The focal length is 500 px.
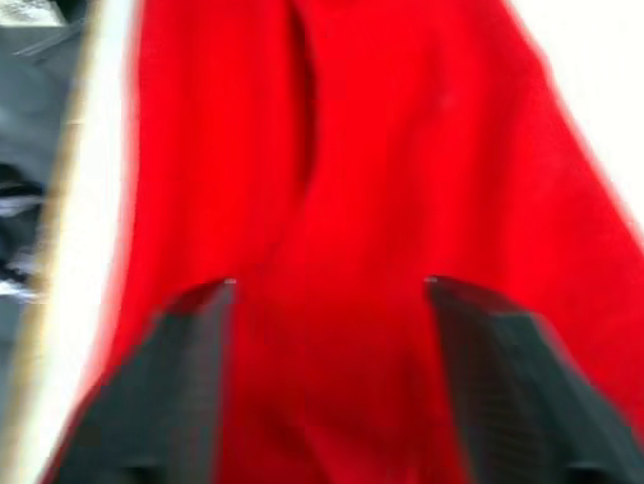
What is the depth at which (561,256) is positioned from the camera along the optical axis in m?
0.122

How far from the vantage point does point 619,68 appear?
6.39 inches

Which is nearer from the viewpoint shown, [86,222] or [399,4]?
[86,222]

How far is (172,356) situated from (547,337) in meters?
0.051

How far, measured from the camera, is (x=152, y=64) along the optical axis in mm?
168

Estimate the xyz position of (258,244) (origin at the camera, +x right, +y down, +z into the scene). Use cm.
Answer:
(-1.7, 0.1, 13.3)

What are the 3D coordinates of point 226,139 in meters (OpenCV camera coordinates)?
(-0.029, -0.031, 0.154)

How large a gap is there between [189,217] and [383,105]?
0.069 metres

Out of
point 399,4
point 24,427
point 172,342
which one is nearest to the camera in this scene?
point 172,342

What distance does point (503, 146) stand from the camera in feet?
0.462

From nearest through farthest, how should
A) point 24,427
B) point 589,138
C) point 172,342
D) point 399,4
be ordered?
point 172,342 < point 24,427 < point 589,138 < point 399,4

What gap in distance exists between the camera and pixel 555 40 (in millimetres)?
171

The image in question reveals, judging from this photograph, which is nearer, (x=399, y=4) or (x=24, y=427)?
(x=24, y=427)

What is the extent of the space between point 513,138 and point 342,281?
0.214 ft

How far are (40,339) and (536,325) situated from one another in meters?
0.116

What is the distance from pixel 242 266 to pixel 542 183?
8.1 cm

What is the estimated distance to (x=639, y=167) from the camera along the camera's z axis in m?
0.138

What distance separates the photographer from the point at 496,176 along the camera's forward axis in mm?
135

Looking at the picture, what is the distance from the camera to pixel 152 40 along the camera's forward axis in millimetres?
175

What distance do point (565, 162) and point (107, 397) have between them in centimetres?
12.5

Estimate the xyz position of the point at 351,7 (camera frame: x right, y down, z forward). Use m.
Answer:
(0.011, -0.086, 0.183)

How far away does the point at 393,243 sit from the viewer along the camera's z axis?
0.421 ft
